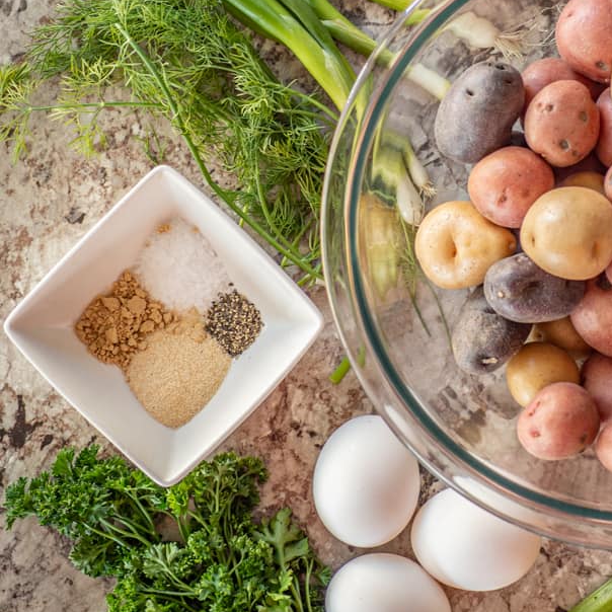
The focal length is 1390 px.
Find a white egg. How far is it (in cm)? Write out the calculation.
Position in the image: (365, 482)
Edge pixels: (363, 414), (367, 545)
Size in pixels = sqrt((367 - 363)^2 + (545 - 414)^2) = 131 px
Actual size: about 5.5 cm
Distance from the camera = focal length * actual size / size in pixels = 1390 * 5.5 / 131 = 58.4 cm
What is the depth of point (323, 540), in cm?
61.6
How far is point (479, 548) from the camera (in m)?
0.581
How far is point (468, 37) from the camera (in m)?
0.526
